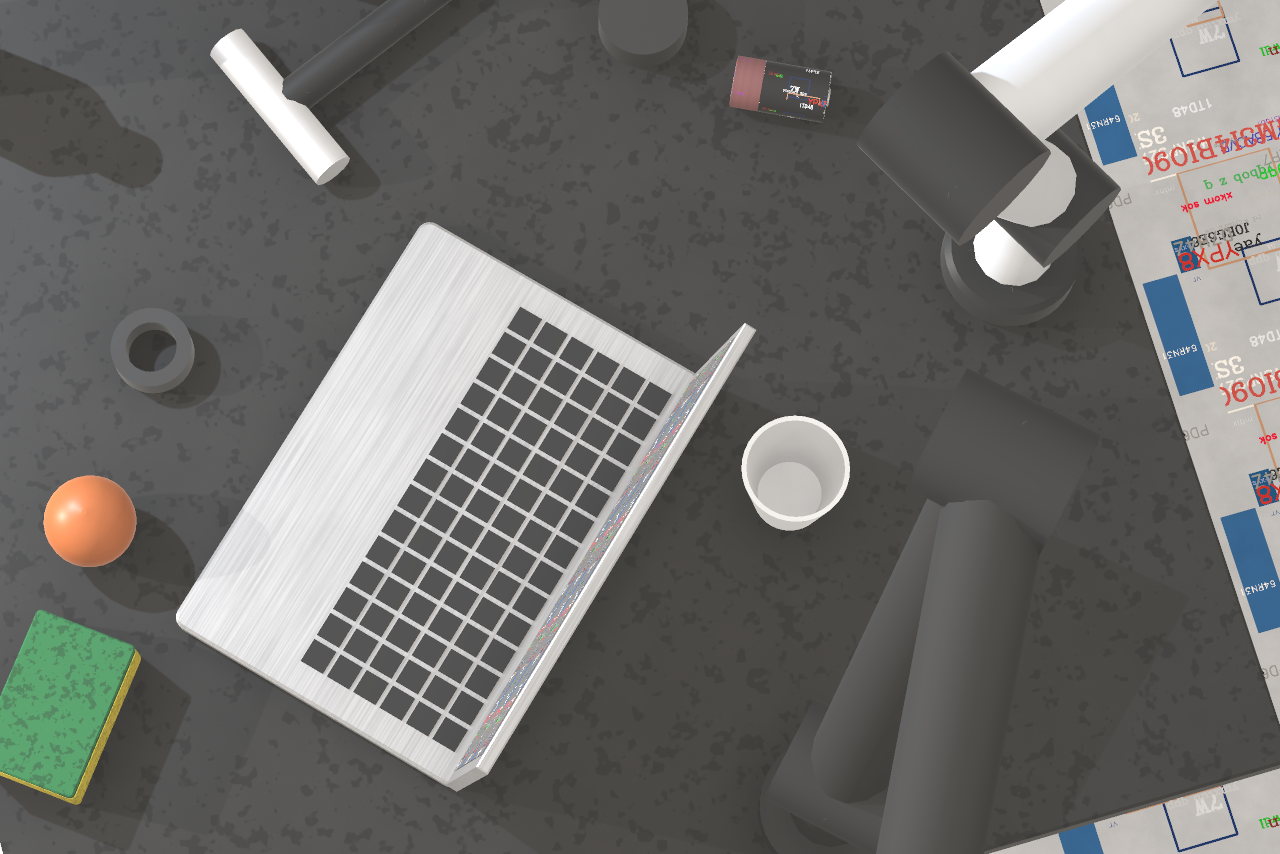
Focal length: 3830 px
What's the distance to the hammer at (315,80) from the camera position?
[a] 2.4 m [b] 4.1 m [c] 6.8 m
[a] 2.4 m
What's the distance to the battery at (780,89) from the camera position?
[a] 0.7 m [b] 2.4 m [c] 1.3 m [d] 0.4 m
[b] 2.4 m
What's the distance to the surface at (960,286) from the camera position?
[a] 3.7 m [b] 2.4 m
[b] 2.4 m
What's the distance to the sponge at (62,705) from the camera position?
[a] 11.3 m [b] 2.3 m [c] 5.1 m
[b] 2.3 m
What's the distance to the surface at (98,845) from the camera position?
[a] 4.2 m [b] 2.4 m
[b] 2.4 m
